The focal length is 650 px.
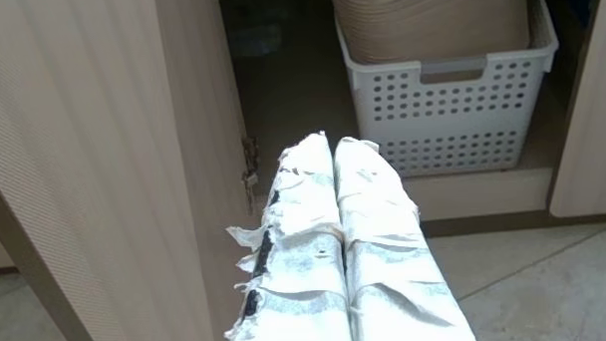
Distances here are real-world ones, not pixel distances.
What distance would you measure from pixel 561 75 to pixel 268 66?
471mm

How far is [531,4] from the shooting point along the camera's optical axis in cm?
88.8

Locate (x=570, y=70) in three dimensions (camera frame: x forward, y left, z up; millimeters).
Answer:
(887, -359, 133)

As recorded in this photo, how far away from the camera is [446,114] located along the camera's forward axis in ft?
2.779

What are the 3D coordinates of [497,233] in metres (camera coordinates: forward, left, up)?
(0.929, -0.278, -0.091)

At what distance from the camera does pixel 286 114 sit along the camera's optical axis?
1.042 metres

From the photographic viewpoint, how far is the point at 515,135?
87.9 centimetres

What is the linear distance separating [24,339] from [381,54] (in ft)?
2.017

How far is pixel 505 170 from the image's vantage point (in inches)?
36.83

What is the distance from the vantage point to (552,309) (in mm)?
835

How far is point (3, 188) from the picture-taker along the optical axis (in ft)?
0.773

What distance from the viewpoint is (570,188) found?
0.850m

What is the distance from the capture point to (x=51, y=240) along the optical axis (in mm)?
269

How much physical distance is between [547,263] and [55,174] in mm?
759

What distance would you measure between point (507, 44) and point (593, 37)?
0.470ft

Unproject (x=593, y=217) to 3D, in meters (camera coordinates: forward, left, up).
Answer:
(0.921, -0.409, -0.068)
